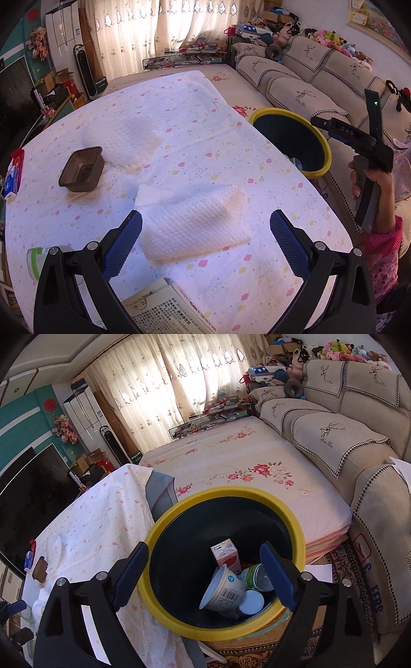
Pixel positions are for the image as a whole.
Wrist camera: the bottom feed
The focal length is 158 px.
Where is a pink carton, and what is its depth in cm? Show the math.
Position in the image: (226, 557)
Endpoints: (217, 563), (238, 553)
Apparent size = sqrt((238 - 217)**2 + (563 - 553)**2) = 23 px
Real size ~ 4.7 cm
Distance from the camera = focal length * real size / apparent size = 158 * 4.7 / 23 = 32.3 cm
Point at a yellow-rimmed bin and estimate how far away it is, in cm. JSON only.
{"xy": [295, 524], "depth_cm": 17.2}
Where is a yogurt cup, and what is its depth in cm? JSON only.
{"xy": [223, 591], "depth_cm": 21.0}
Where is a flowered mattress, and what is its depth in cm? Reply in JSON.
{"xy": [244, 467], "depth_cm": 113.0}
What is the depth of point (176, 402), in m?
2.23
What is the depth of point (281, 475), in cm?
92.7
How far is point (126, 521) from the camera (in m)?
0.27
